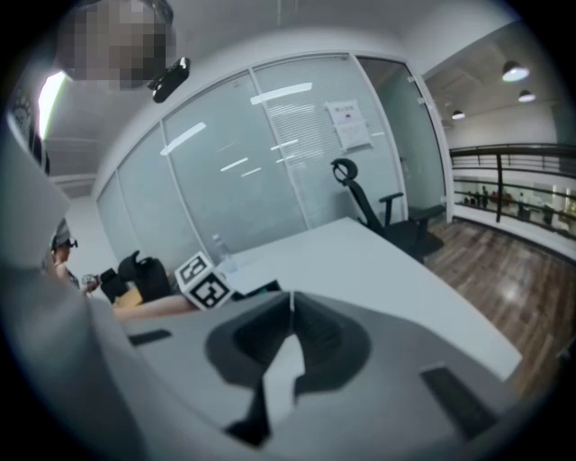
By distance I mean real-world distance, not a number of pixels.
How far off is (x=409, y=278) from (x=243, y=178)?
1.264 metres

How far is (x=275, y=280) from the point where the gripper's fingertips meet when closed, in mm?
282

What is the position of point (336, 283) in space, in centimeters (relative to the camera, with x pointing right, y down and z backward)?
(14.0, 17.7, -39.9)

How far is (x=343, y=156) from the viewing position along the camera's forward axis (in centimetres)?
109.1

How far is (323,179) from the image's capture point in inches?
45.03

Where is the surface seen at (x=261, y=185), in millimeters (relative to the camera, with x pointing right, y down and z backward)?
(-266, -372, -1145)

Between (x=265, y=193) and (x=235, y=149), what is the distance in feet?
1.593

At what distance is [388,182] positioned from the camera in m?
1.150

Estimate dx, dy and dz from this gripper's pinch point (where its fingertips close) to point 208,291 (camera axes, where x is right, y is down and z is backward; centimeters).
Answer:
(-12.9, 5.2, -8.2)

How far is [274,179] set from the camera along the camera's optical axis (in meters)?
1.136

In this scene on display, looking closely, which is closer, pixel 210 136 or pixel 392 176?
pixel 210 136

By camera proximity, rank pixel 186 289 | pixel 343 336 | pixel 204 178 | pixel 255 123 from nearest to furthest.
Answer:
1. pixel 343 336
2. pixel 186 289
3. pixel 255 123
4. pixel 204 178

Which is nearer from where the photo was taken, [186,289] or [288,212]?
[186,289]

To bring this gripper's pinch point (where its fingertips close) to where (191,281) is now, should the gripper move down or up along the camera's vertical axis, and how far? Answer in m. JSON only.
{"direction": "down", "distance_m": 0.033}

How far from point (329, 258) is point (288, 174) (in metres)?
0.849

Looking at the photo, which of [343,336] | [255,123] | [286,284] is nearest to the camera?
[343,336]

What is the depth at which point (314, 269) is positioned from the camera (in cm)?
50.8

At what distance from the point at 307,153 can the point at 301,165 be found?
114 mm

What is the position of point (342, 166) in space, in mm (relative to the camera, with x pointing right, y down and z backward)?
(398, -480, -975)

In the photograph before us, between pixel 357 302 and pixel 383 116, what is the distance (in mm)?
1636

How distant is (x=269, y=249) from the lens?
0.873 meters

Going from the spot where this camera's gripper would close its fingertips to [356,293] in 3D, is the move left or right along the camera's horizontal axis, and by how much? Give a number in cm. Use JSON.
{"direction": "right", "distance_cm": 18.7}

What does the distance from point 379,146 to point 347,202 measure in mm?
651

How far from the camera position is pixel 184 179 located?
3.637 feet

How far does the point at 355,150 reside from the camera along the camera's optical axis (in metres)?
1.077

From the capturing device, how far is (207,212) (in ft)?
3.931

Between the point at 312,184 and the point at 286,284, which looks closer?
the point at 286,284
